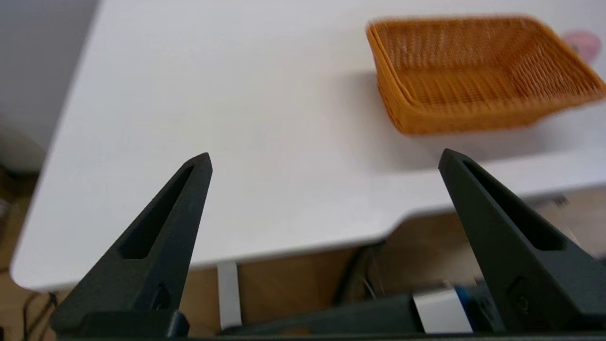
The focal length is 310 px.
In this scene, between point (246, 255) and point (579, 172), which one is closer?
point (246, 255)

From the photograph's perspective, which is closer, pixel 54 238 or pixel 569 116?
pixel 54 238

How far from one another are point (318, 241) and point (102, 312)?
299 mm

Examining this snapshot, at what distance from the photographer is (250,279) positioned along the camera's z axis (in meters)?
0.93

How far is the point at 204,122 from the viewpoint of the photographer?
428 mm

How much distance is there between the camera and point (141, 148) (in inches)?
15.61

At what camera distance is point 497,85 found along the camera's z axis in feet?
1.64

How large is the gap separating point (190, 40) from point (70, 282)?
406mm

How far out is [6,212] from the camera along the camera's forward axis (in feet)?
3.40

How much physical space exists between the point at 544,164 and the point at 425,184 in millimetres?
187

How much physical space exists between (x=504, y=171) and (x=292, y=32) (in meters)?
0.42

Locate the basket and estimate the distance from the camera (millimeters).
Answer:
(477, 71), 516 millimeters

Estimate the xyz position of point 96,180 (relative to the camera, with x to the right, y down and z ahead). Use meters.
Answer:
(-0.255, 0.007, 0.366)

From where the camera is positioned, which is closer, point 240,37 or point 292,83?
point 292,83

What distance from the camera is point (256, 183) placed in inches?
15.05

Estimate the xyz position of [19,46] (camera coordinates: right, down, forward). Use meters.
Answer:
(-0.637, -0.283, 0.671)

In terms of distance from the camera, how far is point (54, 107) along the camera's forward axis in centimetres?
81.8

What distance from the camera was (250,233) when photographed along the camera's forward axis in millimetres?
347
